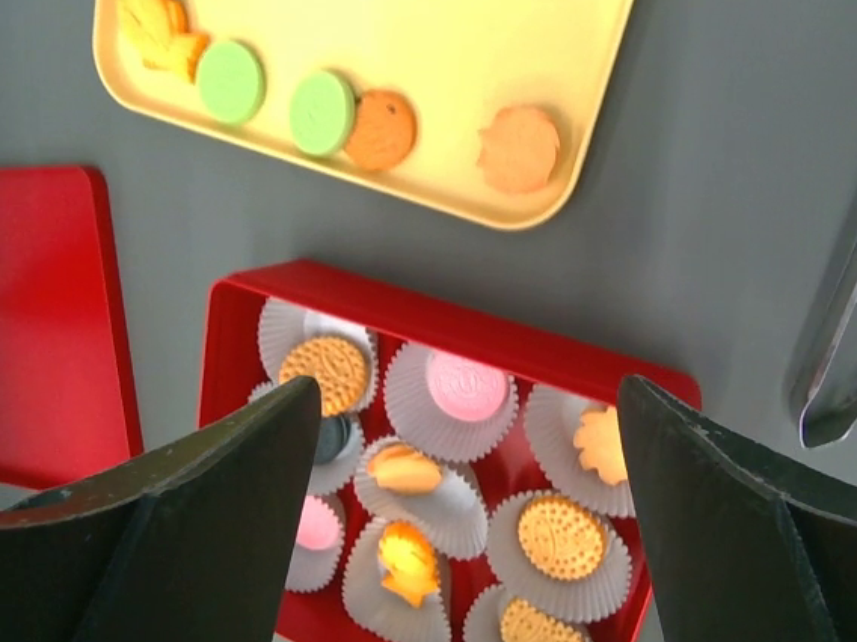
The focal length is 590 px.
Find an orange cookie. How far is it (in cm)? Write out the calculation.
Position in the image: (380, 143)
Edge pixels: (372, 168), (395, 93)
Apparent size = √((395 − 372)² + (168 − 93)²) = 78 px
Actual size ≈ 4.0 cm
Depth = focal length × actual size ÷ apparent size = 590 × 4.0 ÷ 78 = 30.3 cm
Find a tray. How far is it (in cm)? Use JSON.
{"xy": [471, 27], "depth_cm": 29.1}
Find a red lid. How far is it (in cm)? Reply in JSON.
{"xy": [68, 407], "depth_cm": 44.4}
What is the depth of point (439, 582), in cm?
33.0
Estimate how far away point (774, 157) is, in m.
0.261
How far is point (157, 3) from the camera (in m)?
0.329
